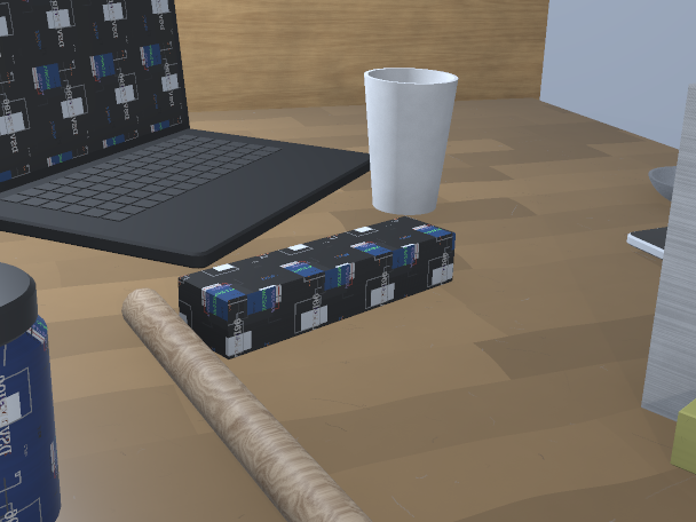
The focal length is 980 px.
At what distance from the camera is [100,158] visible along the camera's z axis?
2.958 ft

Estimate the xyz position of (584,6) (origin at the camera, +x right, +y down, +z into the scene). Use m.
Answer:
(0.651, -0.701, 2.658)

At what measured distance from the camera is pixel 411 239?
2.099 feet

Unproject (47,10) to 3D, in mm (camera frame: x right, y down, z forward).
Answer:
(-252, -210, 827)

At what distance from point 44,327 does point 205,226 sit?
0.35m

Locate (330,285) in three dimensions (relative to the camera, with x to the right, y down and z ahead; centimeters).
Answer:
(-1.1, 1.5, 58.6)

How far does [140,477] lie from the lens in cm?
43.5

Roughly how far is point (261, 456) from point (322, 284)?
0.18 meters

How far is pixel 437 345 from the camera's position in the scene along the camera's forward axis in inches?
22.56

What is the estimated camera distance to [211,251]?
682mm

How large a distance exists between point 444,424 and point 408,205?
1.131 feet

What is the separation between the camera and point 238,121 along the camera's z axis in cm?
112.5

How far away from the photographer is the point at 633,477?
0.44m

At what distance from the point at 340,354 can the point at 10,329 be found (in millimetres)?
238

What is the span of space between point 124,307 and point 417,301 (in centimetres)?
18.6

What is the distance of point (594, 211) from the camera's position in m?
0.84

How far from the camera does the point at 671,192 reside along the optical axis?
844 mm
